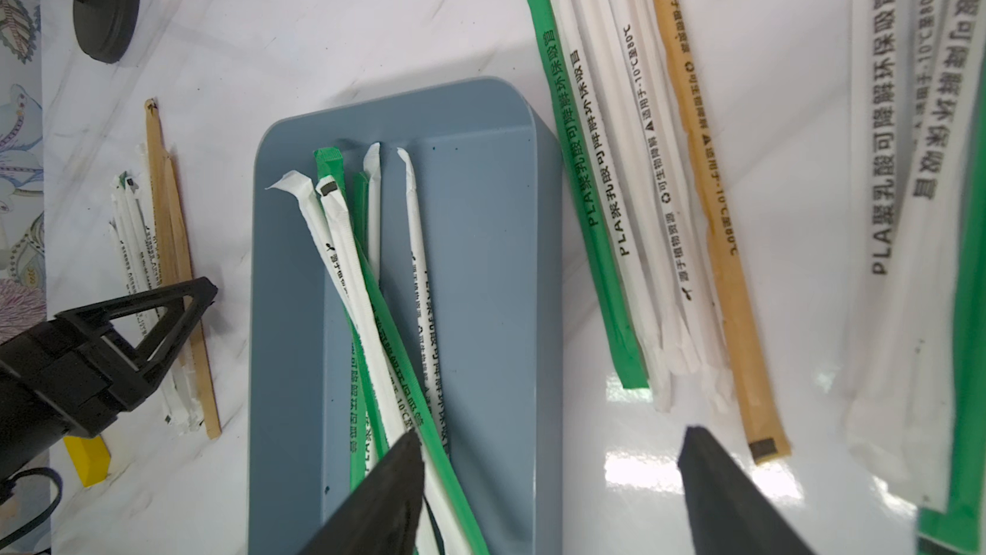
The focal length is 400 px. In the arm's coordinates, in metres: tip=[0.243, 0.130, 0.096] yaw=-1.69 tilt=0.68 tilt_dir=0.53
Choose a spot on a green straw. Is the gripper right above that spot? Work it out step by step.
Green straw: pixel (947, 532)
Going straight down, the gripper lands at: (640, 381)
Gap right in the image ≈ 0.098 m
Gap up in the image ≈ -0.033 m
Image right, in the arm's axes = (cos(yaw), sin(yaw)) = (cos(-1.69), sin(-1.69)) = (-0.119, -0.993)
Image up, in the arm's axes = (-sin(yaw), cos(yaw)) = (0.993, -0.119)
Move = gap right · image right + gap up · image up = 0.098 · (-0.119, -0.993) + (-0.033) · (0.993, -0.119) = (-0.044, -0.093) m
Target = tip + move = (0.243, 0.130) + (-0.044, -0.093) = (0.199, 0.037) m
Distance to move = √((-0.044)² + (-0.093)²) = 0.103 m
Lined up (within 0.02 m)? 0.103 ≥ 0.02, so no
